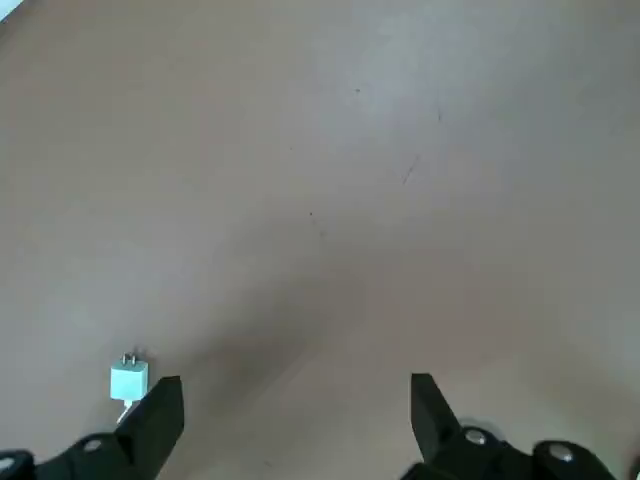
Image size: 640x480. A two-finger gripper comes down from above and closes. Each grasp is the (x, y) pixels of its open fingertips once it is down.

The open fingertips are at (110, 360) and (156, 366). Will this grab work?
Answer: Yes

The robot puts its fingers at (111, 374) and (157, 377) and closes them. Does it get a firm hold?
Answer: Yes

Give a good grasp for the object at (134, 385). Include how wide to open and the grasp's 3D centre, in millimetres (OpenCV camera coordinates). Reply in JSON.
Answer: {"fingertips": [[107, 370], [163, 378]], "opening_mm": 76, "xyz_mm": [-249, 178, 515]}

